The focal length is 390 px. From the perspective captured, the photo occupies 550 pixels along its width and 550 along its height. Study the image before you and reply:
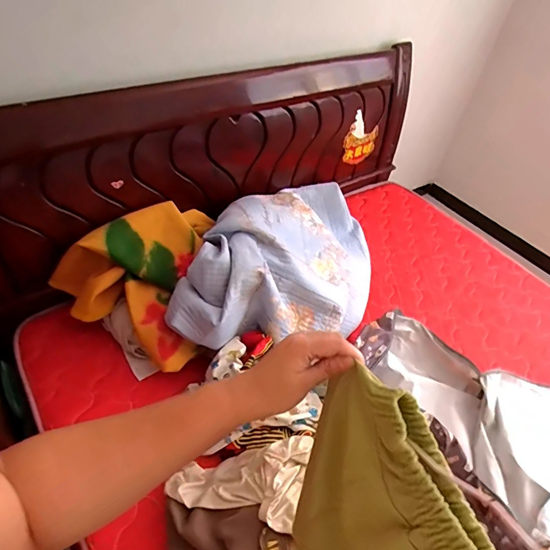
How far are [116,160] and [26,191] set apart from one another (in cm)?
24.8

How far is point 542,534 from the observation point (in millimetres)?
815

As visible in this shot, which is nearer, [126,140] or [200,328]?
[200,328]

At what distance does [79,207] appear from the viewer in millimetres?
1148

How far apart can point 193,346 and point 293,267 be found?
1.173 feet

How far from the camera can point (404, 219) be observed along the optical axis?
1.71 meters

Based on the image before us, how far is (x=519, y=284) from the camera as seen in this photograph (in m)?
1.50

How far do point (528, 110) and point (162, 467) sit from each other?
241.9cm

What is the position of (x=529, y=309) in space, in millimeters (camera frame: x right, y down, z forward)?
(922, 125, 1429)

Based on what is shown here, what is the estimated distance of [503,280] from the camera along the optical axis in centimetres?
151.4

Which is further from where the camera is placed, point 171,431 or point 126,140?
point 126,140

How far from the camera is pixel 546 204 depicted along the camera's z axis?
2191mm

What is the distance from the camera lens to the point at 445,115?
85.61 inches

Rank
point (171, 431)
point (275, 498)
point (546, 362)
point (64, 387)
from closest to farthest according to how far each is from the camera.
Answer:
1. point (171, 431)
2. point (275, 498)
3. point (64, 387)
4. point (546, 362)

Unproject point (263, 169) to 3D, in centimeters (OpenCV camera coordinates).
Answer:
(-4.1, -38.4, 143.8)

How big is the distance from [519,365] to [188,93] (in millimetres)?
1364

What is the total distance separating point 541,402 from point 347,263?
2.368 ft

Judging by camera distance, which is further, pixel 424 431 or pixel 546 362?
pixel 546 362

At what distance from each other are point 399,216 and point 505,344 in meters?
0.66

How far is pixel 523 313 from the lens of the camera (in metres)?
1.42

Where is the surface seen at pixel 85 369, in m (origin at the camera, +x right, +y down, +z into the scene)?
(-0.520, 0.259, 1.082)

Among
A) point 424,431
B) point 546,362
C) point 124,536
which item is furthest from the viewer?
point 546,362

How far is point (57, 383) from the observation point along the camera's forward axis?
108.9 cm
